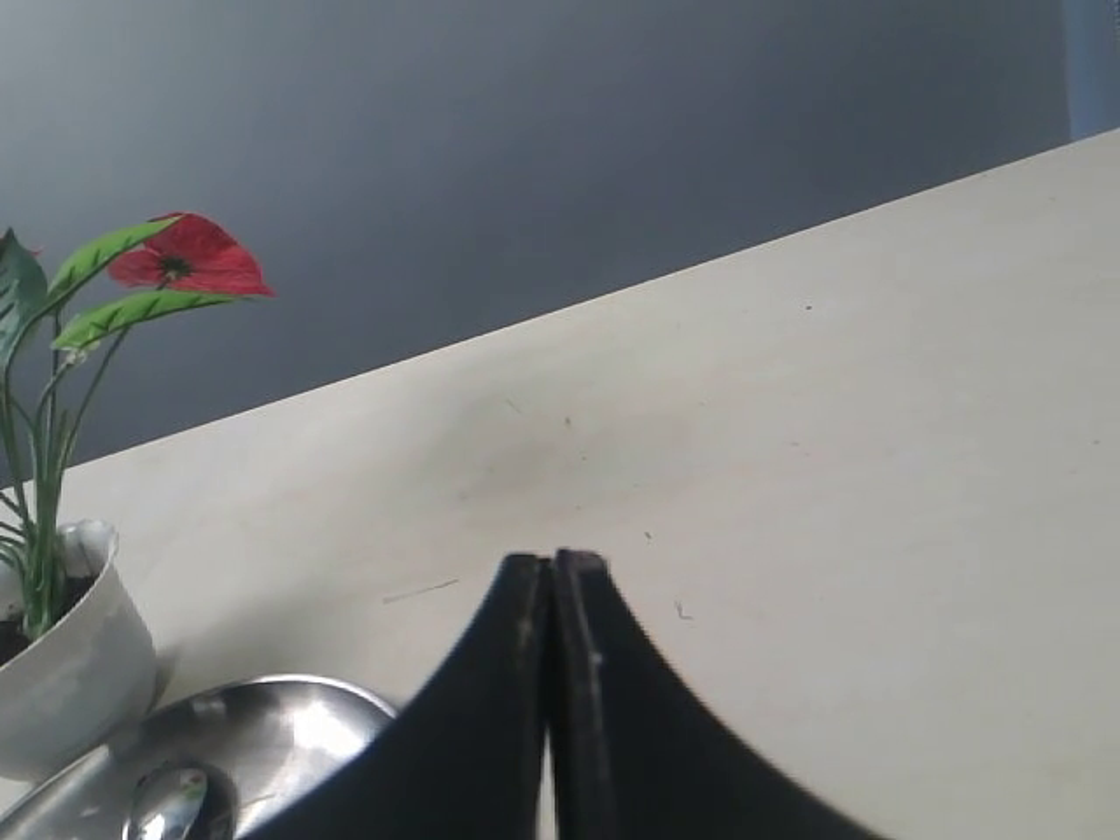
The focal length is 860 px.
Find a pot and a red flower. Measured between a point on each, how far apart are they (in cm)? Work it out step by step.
Pot: at (83, 681), depth ≈ 40.1 cm
Red flower: at (193, 254), depth ≈ 58.3 cm
Offset across the image ≈ 22.6 cm
Depth offset = 58.3 - 40.1 = 18.2 cm
Distance = √(offset across the image² + depth offset²) = √(22.6² + 18.2²) = 29.0 cm
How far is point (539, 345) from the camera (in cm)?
64.9
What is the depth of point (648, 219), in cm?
100.6
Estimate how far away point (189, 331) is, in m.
1.092
